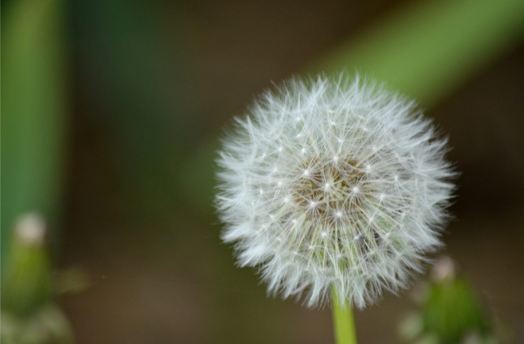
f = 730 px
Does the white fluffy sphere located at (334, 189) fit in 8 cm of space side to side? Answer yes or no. yes
